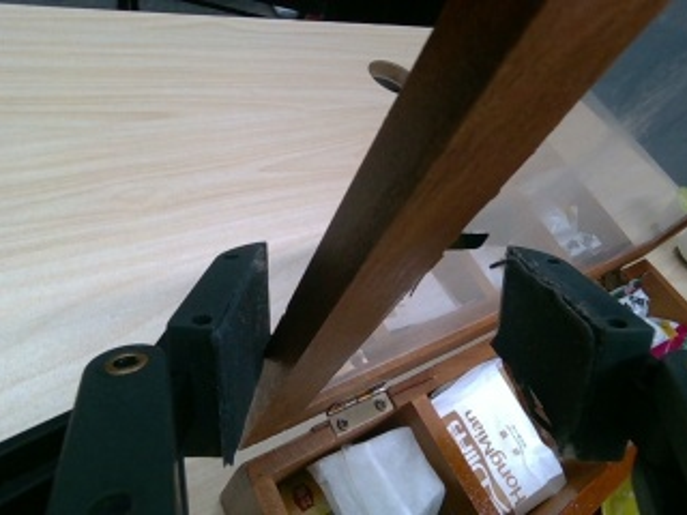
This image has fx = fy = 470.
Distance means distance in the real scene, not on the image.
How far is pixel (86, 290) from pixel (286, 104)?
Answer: 19.2 cm.
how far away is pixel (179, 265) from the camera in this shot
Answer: 22.5 cm.
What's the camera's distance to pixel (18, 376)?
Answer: 17.4 cm.
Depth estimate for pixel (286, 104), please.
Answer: 33.1 cm.
